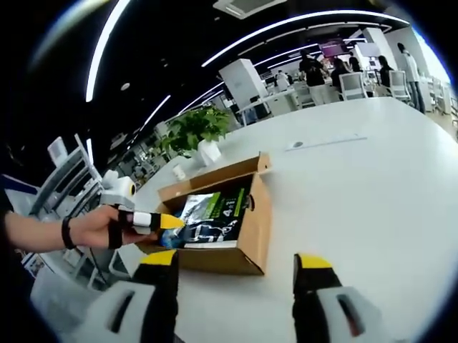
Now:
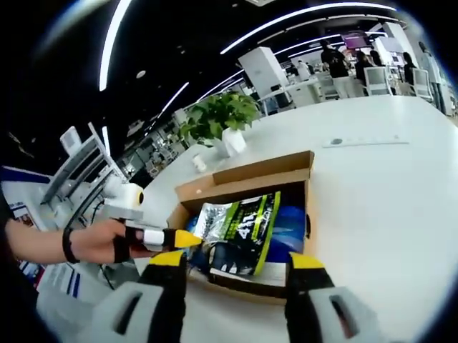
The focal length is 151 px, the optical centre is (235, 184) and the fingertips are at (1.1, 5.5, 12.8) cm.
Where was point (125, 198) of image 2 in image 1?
[120, 188]
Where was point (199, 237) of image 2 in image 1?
[181, 220]
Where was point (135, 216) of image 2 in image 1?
[128, 204]
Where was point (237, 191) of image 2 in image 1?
[205, 187]
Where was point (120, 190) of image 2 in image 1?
[116, 182]
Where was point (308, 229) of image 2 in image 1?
[252, 205]
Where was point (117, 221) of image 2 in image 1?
[112, 207]
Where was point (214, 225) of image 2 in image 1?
[193, 213]
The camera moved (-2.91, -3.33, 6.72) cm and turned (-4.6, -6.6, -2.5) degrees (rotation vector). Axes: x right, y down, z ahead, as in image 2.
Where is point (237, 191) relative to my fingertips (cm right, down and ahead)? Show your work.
Same point in image 1: (205, 187)
Lens distortion: small
With the camera's turn undone = (205, 187) rotated by (4.6, 6.6, 2.5) degrees = (223, 174)
Shift in y = 174 - 191 = -17 px
Pixels from centre = 174 - 184 = -10 px
Depth = (focal length * move down - pixels from centre * move ahead) / shift = (151 * (-3.33) - (-10) * 6.72) / (-17) = (-502.83 - (-67.2)) / (-17) = -435.63 / (-17) = 25.6 cm
Right of the camera = (x - centre x) * depth / focal length = (237 - 235) * 25.6 / 151 = 0.3 cm
Down from the camera = (y - centre y) * depth / focal length = (191 - 184) * 25.6 / 151 = 1.2 cm
Offset = (right, down, depth) - fingertips = (0.3, 1.2, 25.6) - (1.1, 5.5, 12.8) = (-0.8, -4.3, 12.8) cm
Between the fingers? no
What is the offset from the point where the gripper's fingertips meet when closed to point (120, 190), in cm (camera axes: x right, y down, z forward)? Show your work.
Same point in image 1: (116, 182)
Lens distortion: too large to triangulate
Depth: about 19.5 cm
Right of the camera: about -19.0 cm
Down from the camera: about 1.0 cm
Offset = (right, down, depth) - fingertips = (-19.0, 1.0, 19.5) - (1.1, 5.5, 12.8) = (-20.1, -4.5, 6.7) cm
Between the fingers? no
